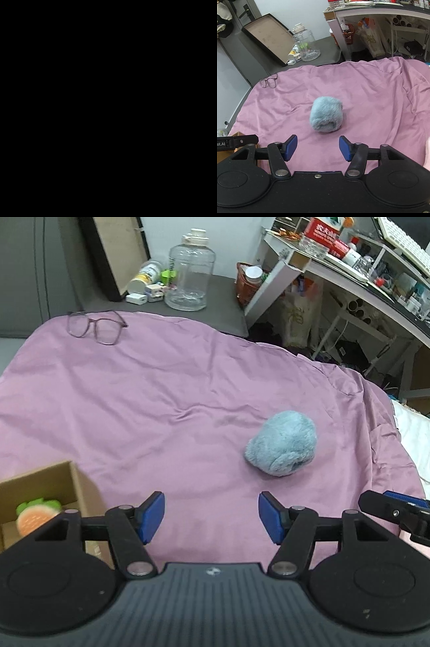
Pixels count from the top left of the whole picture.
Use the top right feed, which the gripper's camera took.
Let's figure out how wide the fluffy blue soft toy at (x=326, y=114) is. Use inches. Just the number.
3.0
